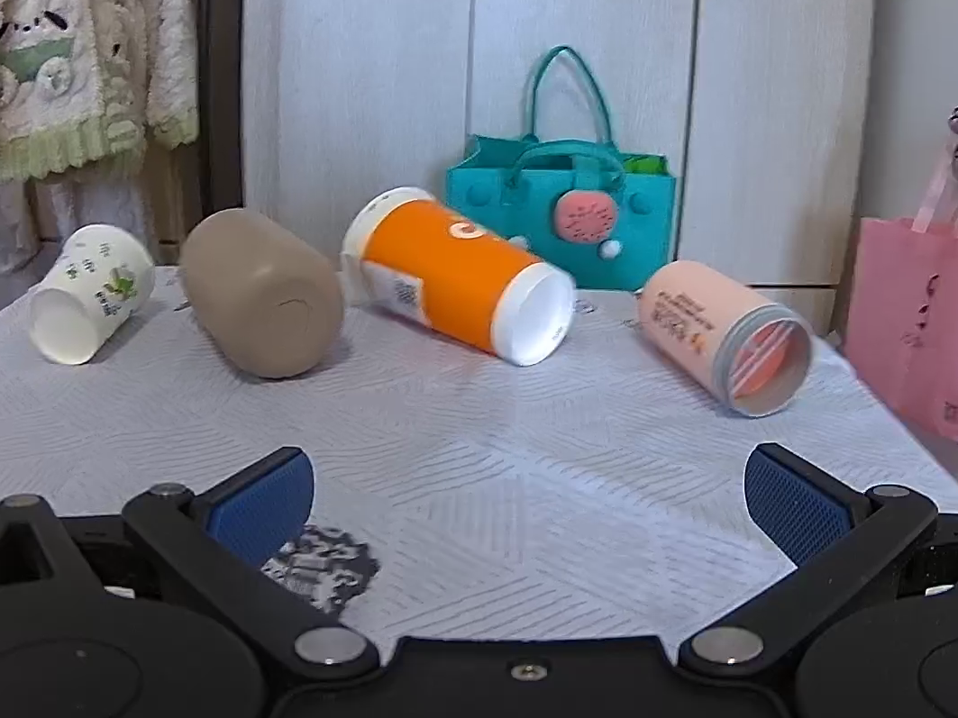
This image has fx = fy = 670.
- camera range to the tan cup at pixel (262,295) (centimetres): 32.2
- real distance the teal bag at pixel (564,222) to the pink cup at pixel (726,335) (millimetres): 516
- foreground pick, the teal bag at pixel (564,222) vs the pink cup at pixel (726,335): pink cup
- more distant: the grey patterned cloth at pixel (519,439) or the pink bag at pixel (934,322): pink bag
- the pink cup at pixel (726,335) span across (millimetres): 59
